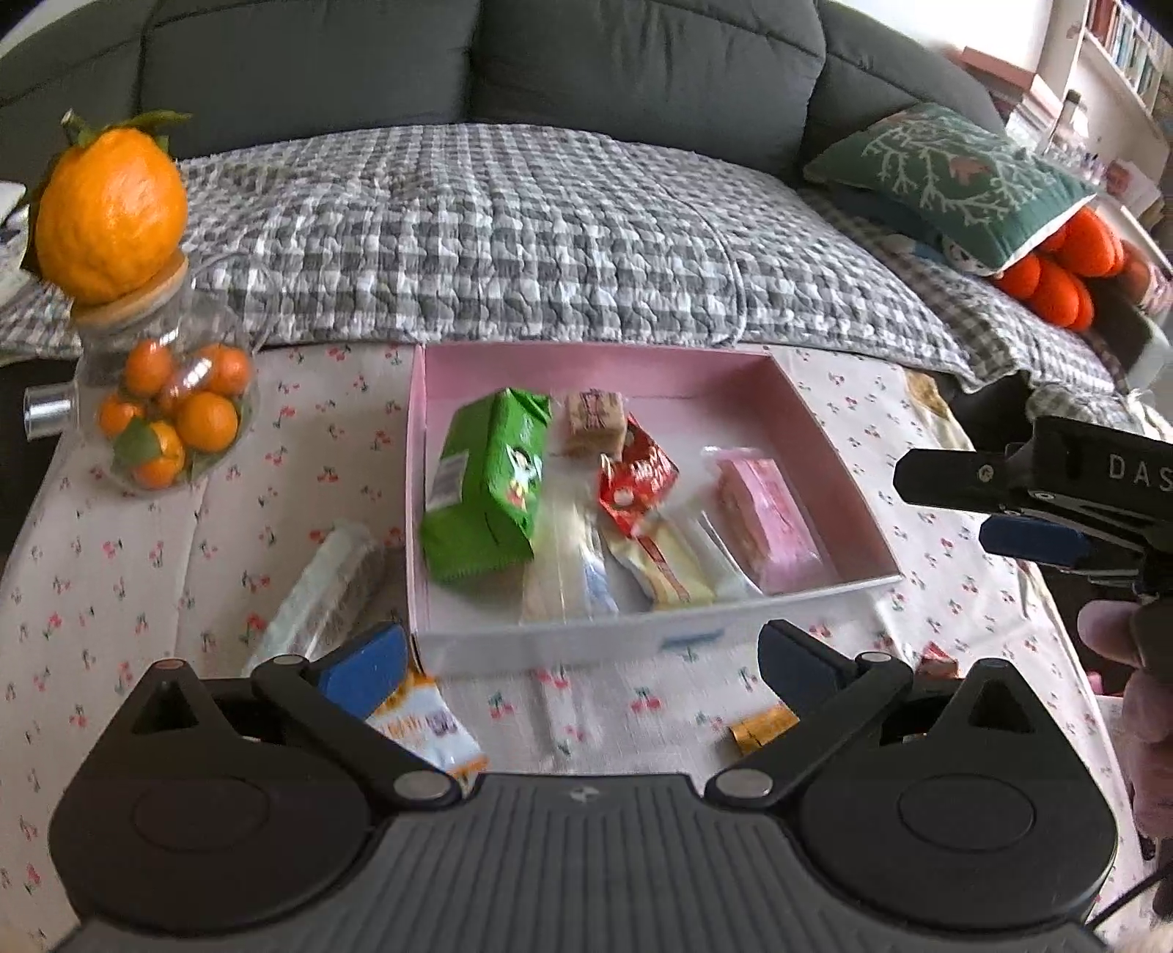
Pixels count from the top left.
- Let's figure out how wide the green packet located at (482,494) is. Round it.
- around 0.05 m
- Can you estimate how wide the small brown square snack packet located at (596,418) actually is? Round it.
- around 0.04 m
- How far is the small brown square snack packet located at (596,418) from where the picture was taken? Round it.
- around 0.33 m
